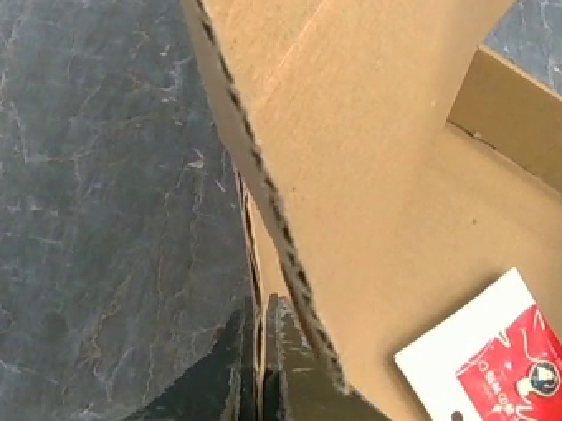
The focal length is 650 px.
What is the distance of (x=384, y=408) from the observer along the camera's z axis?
335mm

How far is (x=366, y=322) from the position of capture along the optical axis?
34.9 cm

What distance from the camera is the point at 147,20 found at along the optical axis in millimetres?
384

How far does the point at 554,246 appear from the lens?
0.420m

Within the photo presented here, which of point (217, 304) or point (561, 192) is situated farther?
point (561, 192)

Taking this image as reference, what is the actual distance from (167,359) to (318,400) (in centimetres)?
23.5

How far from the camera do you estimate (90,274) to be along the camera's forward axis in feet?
1.028

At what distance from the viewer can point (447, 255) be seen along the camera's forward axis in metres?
0.387

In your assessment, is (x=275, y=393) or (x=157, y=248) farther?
(x=157, y=248)

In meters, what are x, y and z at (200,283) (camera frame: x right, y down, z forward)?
(-0.041, 0.037, 0.331)

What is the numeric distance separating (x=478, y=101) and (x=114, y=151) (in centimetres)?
22.4

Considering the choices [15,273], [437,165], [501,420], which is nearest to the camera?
[15,273]

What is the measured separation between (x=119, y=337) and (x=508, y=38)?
363 millimetres

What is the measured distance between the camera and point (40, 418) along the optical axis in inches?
11.05

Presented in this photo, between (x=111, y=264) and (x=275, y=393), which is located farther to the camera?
(x=111, y=264)

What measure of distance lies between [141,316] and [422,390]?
0.497ft

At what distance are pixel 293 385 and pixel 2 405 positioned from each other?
0.753ft

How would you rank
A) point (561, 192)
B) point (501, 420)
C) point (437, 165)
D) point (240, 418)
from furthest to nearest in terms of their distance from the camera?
point (561, 192) → point (437, 165) → point (501, 420) → point (240, 418)

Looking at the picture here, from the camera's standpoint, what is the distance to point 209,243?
341 mm

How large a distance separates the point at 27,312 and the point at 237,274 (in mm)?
105

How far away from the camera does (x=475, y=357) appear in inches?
14.13

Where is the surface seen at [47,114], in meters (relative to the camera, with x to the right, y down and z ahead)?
(-0.123, -0.050, 0.338)

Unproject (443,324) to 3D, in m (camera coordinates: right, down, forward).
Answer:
(0.090, 0.063, 0.359)
